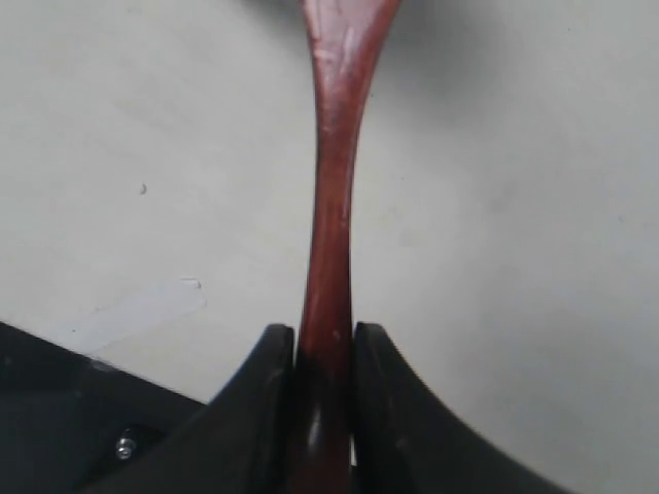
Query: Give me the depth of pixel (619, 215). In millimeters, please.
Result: 287 mm
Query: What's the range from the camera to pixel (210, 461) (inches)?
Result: 2.6 in
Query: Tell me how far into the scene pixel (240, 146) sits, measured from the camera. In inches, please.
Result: 8.8 in
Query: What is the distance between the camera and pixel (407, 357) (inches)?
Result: 11.5 in
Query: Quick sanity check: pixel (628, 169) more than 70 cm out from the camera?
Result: no
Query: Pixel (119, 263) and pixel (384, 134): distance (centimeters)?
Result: 13.5 cm
